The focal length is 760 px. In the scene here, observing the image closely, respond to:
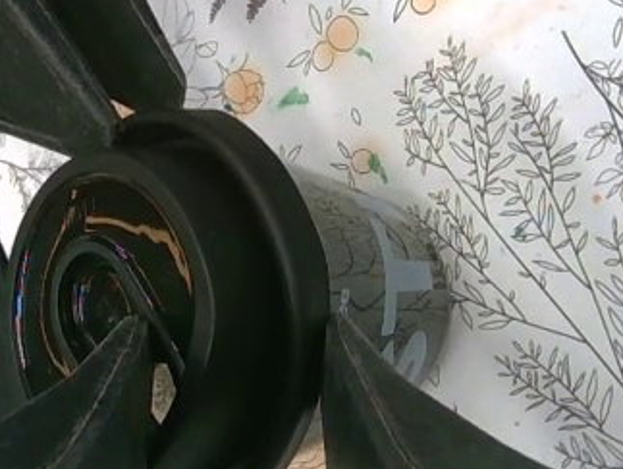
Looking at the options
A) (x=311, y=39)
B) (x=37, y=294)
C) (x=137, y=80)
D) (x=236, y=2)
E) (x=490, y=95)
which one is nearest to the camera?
(x=37, y=294)

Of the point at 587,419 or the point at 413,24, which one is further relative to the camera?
the point at 413,24

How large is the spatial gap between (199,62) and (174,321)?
171mm

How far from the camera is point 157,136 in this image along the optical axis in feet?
0.501

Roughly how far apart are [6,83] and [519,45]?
138mm

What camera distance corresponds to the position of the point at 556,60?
8.29 inches

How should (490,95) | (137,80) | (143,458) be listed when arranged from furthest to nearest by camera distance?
(490,95) → (137,80) → (143,458)

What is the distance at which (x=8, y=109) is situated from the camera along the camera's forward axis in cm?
16.6

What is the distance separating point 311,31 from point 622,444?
0.157 m

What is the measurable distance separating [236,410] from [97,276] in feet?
0.142

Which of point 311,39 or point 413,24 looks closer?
point 413,24

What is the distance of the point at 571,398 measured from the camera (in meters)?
0.205

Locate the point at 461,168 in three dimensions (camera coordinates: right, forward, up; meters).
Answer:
(0.043, 0.225, 0.019)

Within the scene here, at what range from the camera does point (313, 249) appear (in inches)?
5.48

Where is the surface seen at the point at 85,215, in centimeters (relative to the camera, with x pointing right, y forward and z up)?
(-4.6, 15.2, 0.4)

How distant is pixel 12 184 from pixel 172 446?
260mm

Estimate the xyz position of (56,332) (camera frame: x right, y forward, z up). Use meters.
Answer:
(-0.055, 0.160, -0.021)

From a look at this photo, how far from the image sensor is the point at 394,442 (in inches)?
3.36

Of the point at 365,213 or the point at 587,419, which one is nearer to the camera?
the point at 365,213

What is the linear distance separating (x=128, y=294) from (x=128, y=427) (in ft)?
0.148

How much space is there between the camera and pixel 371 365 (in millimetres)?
115

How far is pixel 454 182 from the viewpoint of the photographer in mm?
226

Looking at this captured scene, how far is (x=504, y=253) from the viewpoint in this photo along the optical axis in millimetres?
217
